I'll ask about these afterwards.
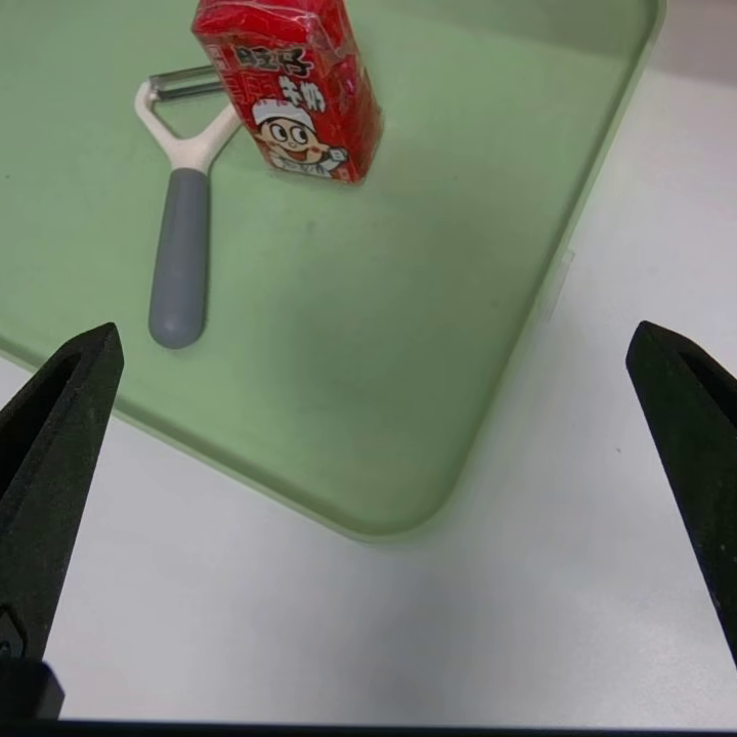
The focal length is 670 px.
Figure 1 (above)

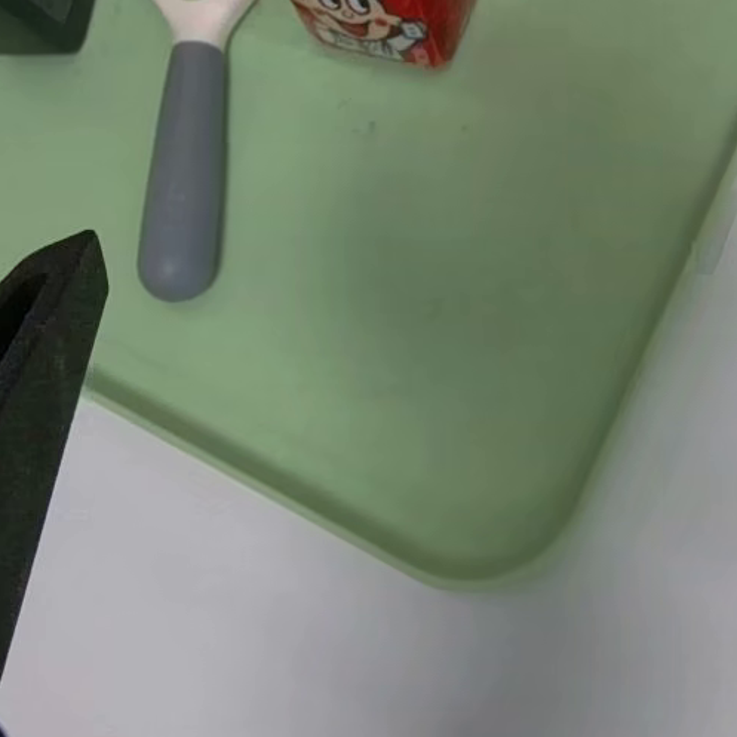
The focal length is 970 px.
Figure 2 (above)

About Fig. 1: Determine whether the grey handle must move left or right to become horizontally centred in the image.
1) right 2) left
1

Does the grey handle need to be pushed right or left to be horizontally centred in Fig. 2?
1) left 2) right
2

